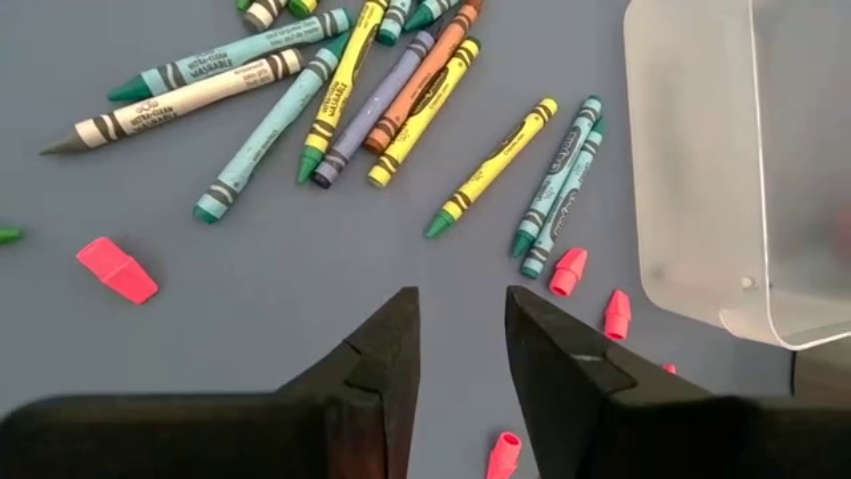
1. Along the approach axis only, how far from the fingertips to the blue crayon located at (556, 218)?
10.0 centimeters
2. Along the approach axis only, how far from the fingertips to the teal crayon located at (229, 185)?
5.7 centimeters
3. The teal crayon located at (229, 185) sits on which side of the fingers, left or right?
left
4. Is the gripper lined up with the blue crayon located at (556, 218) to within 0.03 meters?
no
